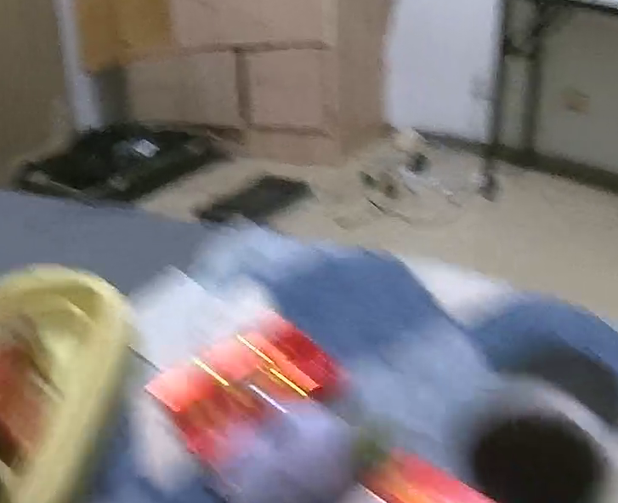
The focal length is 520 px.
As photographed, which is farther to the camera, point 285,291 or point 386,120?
point 386,120

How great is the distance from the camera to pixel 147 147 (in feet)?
7.164

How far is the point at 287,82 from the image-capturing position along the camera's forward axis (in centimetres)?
211.2

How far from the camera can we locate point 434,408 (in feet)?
0.846

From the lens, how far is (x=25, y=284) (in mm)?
404

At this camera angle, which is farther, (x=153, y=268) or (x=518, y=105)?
(x=518, y=105)

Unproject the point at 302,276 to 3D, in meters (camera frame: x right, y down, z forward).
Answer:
(-0.005, 0.018, 0.394)

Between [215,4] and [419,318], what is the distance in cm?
217.1

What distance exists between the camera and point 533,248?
1.557 metres

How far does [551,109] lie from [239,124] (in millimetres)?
1310

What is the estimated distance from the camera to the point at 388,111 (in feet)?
7.879

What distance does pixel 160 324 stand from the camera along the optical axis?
35.5cm

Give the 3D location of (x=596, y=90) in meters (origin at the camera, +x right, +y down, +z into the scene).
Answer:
(1.083, -0.703, 1.840)

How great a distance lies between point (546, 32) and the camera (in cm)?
185.4

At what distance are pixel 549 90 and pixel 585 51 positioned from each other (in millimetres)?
234

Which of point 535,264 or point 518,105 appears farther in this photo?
point 518,105

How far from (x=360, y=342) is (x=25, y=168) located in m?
2.362

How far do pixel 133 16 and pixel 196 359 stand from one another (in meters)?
2.666

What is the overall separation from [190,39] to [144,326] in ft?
7.238

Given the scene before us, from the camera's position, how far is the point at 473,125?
2.216 meters

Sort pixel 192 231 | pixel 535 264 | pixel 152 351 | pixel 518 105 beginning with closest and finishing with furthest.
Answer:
pixel 152 351 < pixel 192 231 < pixel 535 264 < pixel 518 105

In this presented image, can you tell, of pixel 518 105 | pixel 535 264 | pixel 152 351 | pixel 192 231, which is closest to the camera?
pixel 152 351

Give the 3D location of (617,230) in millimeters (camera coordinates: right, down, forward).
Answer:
(1082, -128, 1686)
